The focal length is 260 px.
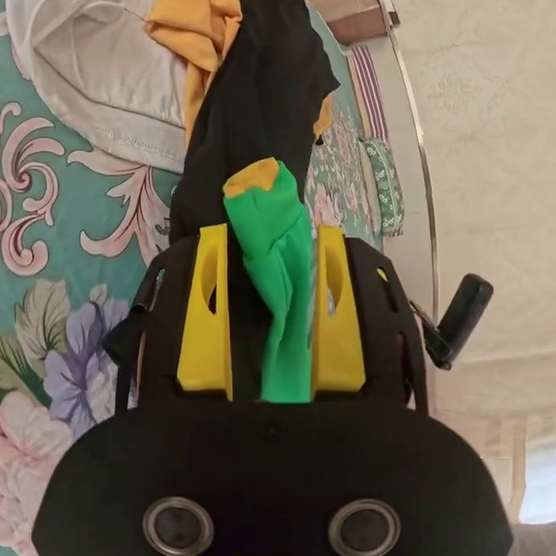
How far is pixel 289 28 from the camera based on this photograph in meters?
0.345

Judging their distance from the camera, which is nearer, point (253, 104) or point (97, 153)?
point (97, 153)

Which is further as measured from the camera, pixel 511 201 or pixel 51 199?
pixel 511 201

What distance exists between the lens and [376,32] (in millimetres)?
1076

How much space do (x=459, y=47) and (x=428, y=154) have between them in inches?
30.71

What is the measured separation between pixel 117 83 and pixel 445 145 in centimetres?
174.7

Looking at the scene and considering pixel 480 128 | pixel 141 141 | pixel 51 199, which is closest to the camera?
pixel 51 199

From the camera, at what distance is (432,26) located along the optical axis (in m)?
0.945

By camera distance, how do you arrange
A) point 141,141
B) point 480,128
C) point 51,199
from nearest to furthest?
point 51,199, point 141,141, point 480,128

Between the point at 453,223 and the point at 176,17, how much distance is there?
1.790m

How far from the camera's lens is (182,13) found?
0.186 m

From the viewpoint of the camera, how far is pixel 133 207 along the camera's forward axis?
0.221 metres

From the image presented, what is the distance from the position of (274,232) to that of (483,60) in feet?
6.202

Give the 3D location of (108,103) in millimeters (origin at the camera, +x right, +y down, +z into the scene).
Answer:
(-161, -153, 171)

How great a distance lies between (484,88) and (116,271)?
196.6 centimetres

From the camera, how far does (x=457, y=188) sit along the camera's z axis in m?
1.340

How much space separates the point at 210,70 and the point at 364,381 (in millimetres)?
357

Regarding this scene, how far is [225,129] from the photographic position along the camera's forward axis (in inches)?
10.35

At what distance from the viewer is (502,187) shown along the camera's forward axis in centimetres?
118.2

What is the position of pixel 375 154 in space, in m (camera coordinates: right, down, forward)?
(0.533, -0.654, 1.229)

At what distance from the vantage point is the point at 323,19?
93.5 cm

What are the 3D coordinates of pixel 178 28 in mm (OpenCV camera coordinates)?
(-123, -288, 197)

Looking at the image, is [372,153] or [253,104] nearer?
[253,104]
